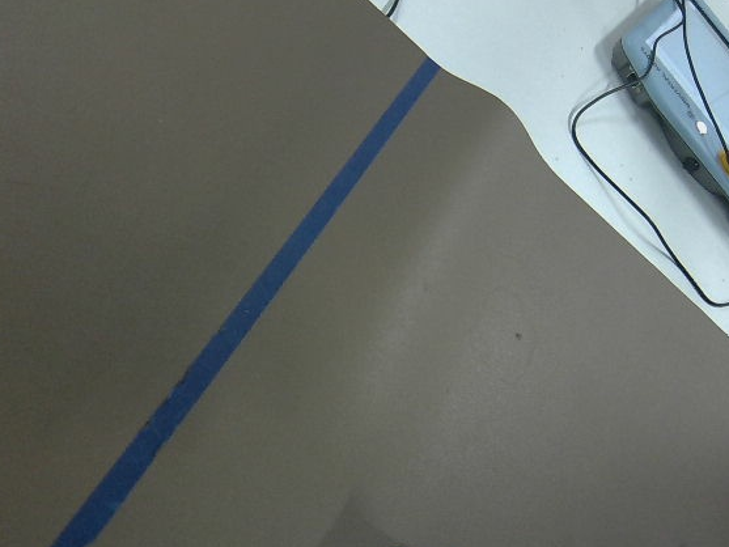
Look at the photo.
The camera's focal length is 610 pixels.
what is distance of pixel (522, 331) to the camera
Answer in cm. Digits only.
31.9

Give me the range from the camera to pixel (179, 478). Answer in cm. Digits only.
21.6

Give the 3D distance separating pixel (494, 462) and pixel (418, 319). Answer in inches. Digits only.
3.0

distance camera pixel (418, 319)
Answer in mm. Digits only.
290

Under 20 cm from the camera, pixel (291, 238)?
No

